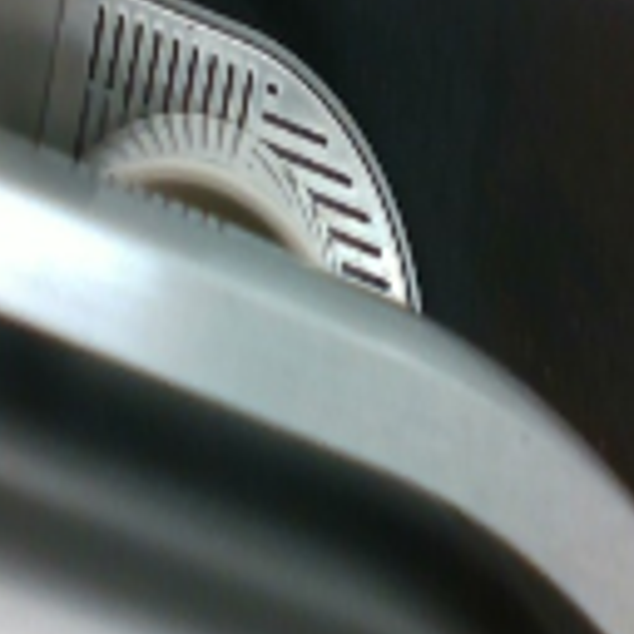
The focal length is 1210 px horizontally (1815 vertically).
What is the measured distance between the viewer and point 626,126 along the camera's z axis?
394 mm

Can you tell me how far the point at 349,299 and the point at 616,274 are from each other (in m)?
0.312

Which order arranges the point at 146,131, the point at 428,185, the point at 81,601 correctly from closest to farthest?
the point at 81,601
the point at 146,131
the point at 428,185

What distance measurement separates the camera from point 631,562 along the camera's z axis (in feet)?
0.334

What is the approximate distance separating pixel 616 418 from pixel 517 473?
31.5 centimetres

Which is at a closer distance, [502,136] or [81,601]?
[81,601]

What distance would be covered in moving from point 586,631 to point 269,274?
0.109 feet

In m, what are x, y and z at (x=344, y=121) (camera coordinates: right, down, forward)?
(0.008, -0.039, 0.361)

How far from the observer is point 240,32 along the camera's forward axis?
357mm

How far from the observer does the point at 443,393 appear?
0.099 m

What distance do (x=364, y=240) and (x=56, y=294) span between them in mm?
269

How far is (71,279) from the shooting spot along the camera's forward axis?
9.7cm

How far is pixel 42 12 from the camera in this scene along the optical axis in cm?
31.2

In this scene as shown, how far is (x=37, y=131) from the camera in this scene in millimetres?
344

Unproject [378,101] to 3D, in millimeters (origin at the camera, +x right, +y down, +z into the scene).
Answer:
(20, -46, 384)

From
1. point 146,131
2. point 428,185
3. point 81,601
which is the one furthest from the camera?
point 428,185

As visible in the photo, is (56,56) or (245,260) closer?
(245,260)

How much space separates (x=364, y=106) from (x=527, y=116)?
5.3 cm

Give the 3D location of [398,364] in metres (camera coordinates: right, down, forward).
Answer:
(0.007, 0.003, 0.099)

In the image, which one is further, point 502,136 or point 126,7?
point 502,136

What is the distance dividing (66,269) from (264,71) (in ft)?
0.864

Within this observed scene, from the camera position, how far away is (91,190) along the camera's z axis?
0.100m

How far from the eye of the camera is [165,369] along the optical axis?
0.098 meters
